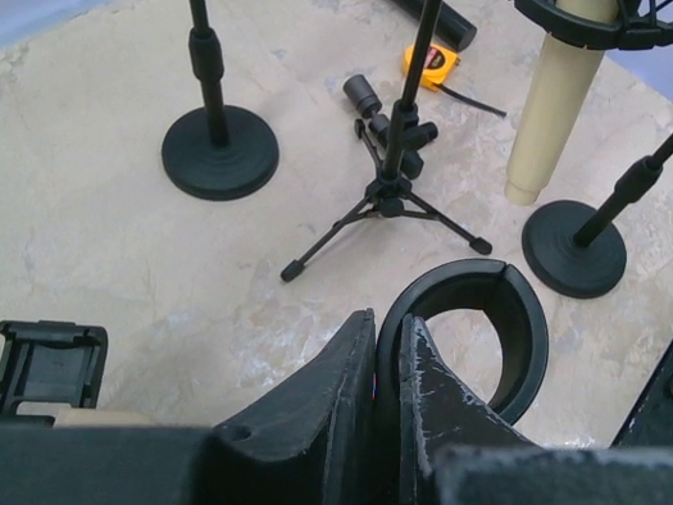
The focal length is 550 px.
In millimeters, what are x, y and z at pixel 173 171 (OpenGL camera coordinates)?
(-149, 77, -539)

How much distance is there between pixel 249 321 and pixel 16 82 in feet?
1.149

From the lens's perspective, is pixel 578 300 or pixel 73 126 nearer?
pixel 578 300

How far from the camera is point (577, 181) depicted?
0.586 metres

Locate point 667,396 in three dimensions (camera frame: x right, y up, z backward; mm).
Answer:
(304, -134, -470)

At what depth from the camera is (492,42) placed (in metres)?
0.683

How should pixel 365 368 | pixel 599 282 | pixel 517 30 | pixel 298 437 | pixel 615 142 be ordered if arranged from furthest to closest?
pixel 517 30 → pixel 615 142 → pixel 599 282 → pixel 365 368 → pixel 298 437

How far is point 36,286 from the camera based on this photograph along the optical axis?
49.3cm

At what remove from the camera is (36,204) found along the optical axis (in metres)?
0.530

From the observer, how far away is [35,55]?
0.613 metres

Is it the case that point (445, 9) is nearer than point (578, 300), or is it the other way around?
point (578, 300)

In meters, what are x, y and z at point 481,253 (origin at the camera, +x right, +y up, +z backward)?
(0.144, -0.001, -0.532)

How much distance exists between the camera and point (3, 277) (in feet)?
1.625

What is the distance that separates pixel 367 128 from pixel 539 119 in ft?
0.986

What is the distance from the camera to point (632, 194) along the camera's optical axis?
43.3cm

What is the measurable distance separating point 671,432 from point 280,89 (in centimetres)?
52.0

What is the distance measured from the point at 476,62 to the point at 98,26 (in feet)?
1.423

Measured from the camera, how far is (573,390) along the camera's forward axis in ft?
1.554

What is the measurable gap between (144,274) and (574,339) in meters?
0.394

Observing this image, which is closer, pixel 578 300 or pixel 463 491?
pixel 463 491

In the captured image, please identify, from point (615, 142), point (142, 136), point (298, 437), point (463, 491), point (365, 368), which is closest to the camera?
point (463, 491)

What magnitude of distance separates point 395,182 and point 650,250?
0.980 ft

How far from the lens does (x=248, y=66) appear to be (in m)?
0.629
